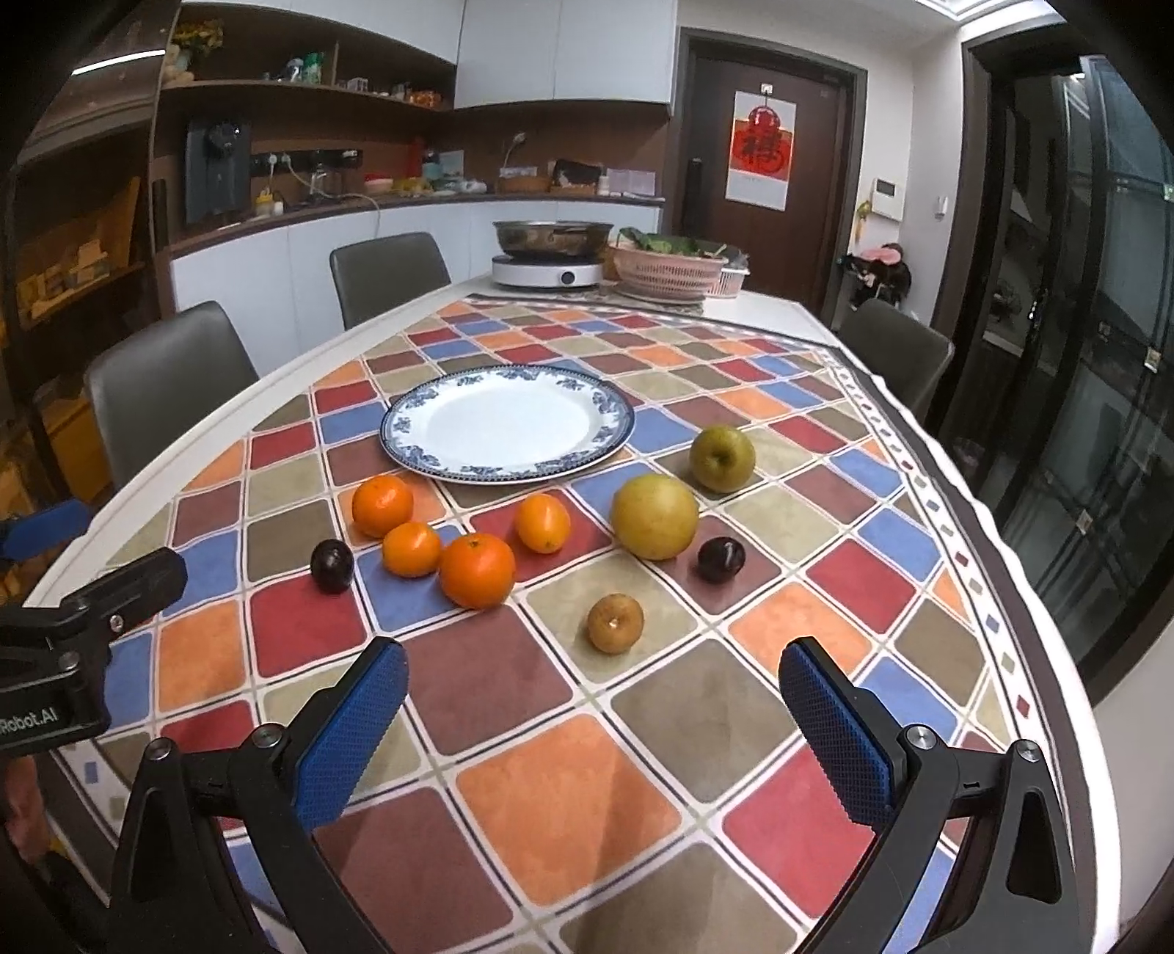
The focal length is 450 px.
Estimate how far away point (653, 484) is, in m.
0.249
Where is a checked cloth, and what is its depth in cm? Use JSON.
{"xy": [558, 800], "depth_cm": 15.3}
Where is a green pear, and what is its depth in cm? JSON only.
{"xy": [721, 459], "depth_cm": 30.6}
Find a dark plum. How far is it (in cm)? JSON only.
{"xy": [332, 565], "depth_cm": 21.9}
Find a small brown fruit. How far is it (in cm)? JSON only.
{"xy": [615, 624], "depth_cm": 20.3}
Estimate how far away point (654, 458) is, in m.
0.359
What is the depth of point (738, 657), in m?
0.214
